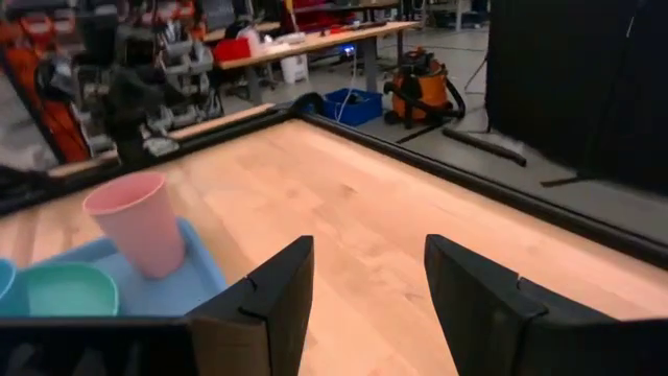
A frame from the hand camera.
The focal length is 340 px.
(1) how far in front of the tool tip is the cup at (128, 207), along the approach
[cm]
Solution: roughly 20.7 cm
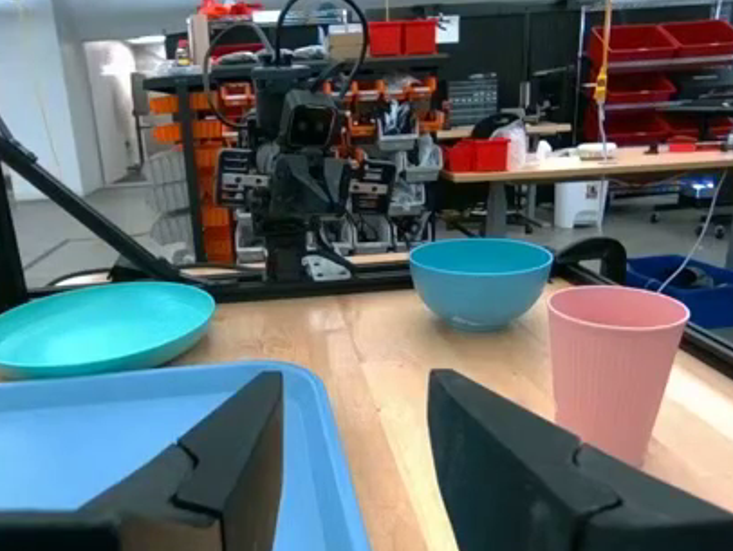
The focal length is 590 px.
(2) how far in front of the tool tip is the cup, along the approach
[cm]
Solution: roughly 22.9 cm
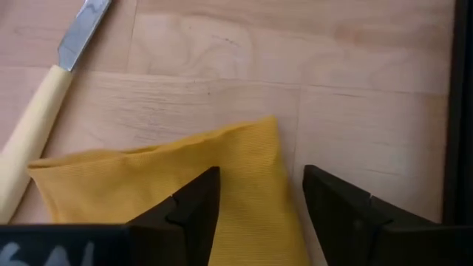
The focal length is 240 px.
(3) how far in front of the tool tip is the pale yellow handle, along the approach
[cm]
Solution: roughly 0.6 cm
